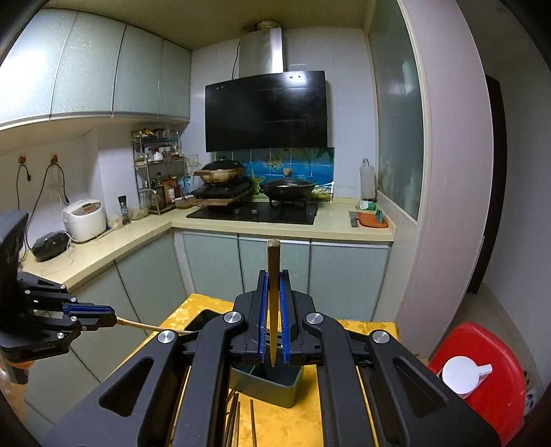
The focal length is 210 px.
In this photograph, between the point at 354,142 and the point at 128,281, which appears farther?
the point at 354,142

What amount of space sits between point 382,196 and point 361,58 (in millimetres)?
1003

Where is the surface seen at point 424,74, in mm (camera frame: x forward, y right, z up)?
(401, 471, 474)

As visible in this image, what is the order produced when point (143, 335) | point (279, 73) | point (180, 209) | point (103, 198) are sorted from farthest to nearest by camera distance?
point (180, 209)
point (279, 73)
point (103, 198)
point (143, 335)

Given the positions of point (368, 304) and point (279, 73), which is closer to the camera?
point (368, 304)

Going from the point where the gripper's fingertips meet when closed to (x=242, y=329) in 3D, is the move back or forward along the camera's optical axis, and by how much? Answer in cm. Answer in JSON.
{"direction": "back", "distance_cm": 5.6}

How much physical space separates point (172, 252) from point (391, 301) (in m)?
1.208

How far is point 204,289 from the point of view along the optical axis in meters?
1.262

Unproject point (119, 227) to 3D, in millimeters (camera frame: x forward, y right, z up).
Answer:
(1049, -945, -11)

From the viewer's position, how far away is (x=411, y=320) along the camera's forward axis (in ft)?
2.202

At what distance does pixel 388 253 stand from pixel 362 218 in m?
0.222

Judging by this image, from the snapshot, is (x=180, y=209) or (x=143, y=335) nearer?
(x=143, y=335)

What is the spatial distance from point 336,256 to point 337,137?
81.3 centimetres

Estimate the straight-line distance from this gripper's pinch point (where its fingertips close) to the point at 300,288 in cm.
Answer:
99.6

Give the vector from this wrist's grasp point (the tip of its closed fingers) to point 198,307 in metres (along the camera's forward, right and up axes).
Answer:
(0.482, -0.242, -0.225)

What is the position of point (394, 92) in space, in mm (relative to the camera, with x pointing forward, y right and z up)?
(740, 578, 635)

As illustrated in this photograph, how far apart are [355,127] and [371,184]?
40.1 centimetres

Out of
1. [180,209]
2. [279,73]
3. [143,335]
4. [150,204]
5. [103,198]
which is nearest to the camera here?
[143,335]

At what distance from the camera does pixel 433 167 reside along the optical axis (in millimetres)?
498

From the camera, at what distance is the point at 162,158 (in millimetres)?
1307

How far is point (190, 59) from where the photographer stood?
1.283 meters

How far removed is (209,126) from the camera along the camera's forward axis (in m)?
1.336

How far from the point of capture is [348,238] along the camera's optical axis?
0.915 metres

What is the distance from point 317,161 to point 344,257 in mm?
717

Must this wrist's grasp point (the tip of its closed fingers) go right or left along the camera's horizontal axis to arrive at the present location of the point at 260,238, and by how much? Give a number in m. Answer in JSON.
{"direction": "left", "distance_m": 0.067}

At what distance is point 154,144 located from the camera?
4.191ft

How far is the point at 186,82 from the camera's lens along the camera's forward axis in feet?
4.360
